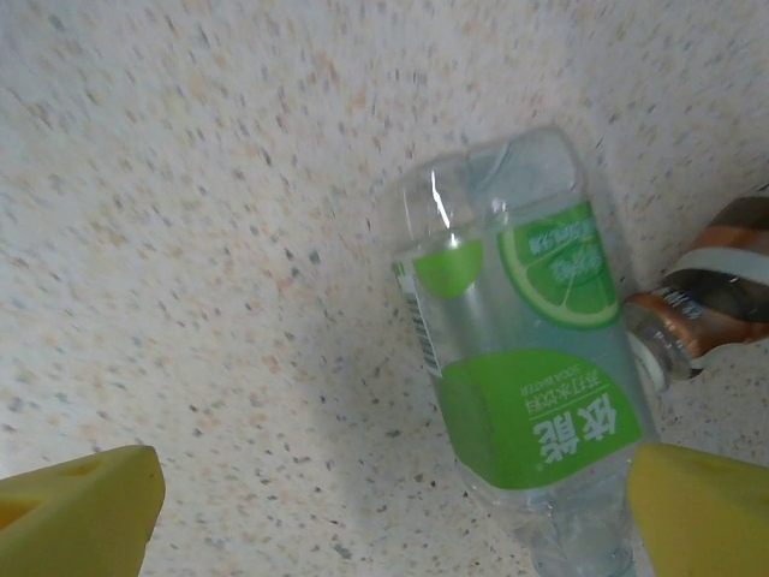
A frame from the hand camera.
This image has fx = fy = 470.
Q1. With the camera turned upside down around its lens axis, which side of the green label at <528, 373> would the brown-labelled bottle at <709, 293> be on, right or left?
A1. left

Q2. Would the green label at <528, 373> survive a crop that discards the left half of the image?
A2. yes

